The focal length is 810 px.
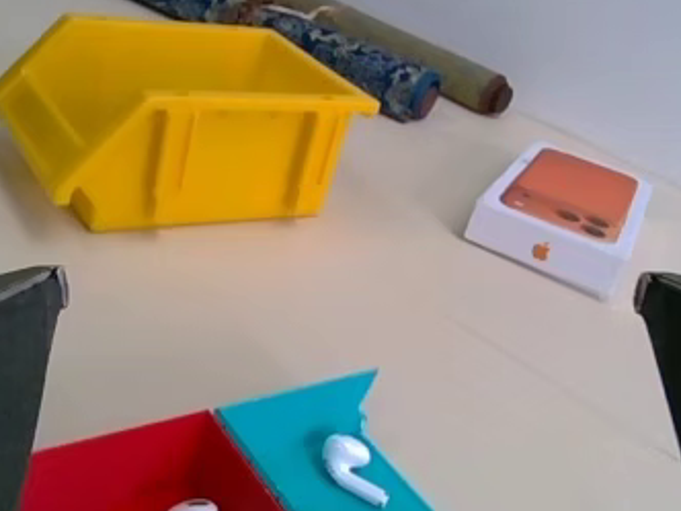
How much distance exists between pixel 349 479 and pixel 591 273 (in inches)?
11.21

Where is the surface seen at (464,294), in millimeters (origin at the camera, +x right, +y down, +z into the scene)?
(71, 23, 472)

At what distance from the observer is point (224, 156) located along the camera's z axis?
0.412 m

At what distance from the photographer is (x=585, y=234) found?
0.507 meters

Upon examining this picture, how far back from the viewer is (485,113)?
2.571 ft

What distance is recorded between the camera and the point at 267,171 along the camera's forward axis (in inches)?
17.19

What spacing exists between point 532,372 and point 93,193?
239 millimetres

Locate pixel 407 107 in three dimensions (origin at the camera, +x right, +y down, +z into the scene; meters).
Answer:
(0.055, -0.123, 0.684)

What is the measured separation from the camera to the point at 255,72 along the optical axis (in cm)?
52.3

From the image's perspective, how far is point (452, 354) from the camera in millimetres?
419

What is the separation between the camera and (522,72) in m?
0.860

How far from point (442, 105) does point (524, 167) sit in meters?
0.204

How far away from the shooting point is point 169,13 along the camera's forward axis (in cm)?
76.5

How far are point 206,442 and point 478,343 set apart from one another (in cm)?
20.5

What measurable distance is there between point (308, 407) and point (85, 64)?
0.264 meters

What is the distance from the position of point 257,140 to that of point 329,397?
6.70 inches

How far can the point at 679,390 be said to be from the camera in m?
0.093

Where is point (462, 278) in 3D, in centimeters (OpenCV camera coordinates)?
(7.2, 1.4, 48.8)
